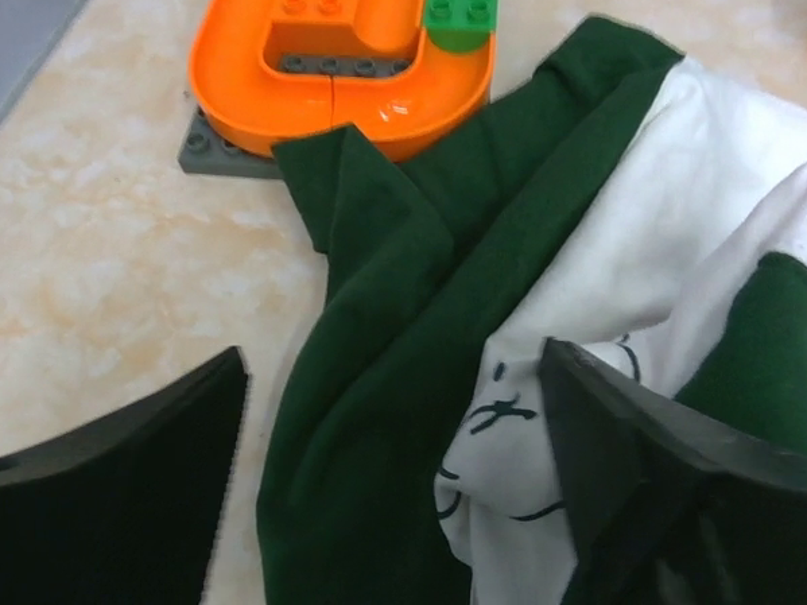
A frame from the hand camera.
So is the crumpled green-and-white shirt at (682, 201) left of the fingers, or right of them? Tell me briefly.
Right, I think.

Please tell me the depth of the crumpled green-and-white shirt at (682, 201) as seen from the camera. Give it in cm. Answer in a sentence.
The crumpled green-and-white shirt at (682, 201) sits about 19.1 centimeters away.

